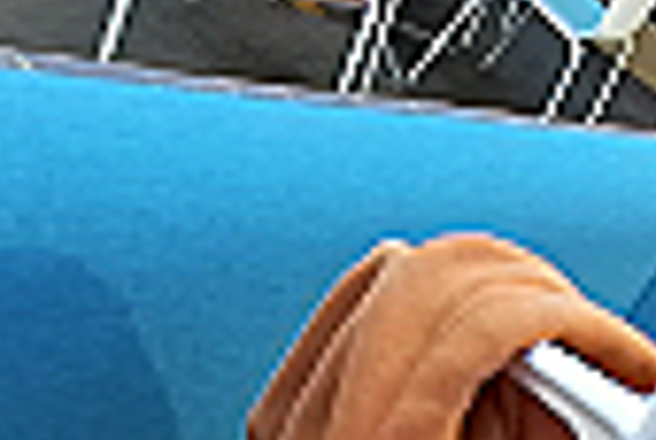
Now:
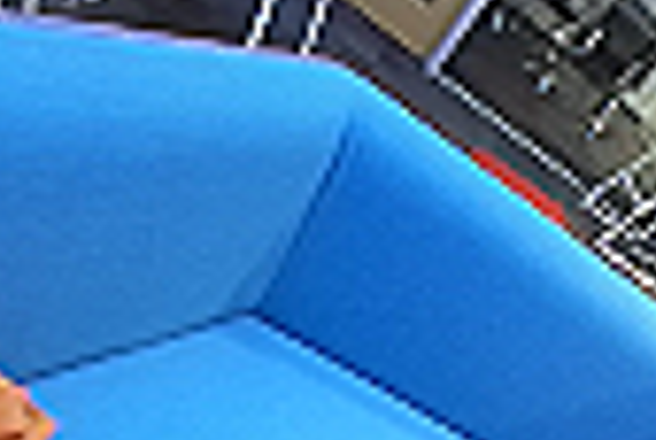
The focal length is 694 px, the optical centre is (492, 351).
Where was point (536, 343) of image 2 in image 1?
out of view
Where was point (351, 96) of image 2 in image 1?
out of view
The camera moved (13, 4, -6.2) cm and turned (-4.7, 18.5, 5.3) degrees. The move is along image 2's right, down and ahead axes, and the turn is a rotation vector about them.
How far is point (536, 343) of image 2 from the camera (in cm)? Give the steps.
In image 1: out of view, so can't triangulate
Estimated depth ≈ 95.8 cm
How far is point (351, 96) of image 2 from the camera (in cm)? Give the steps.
In image 1: out of view, so can't triangulate
Estimated depth ≈ 82.4 cm
